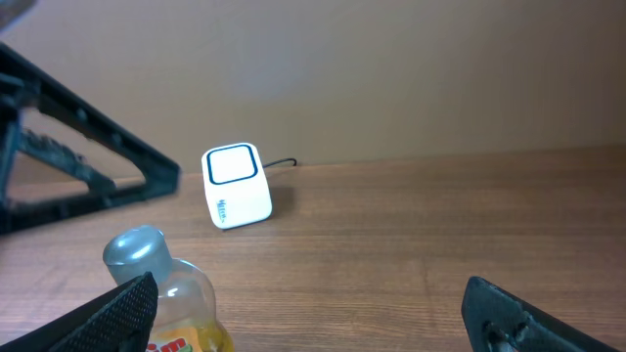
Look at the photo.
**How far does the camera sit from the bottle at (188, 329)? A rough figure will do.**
15 centimeters.

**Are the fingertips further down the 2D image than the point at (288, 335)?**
No.

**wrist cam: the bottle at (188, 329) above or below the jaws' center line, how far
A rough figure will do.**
6 centimeters down.

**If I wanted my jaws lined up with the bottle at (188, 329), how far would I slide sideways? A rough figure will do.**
6 centimeters left.

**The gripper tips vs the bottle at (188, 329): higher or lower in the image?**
Higher.

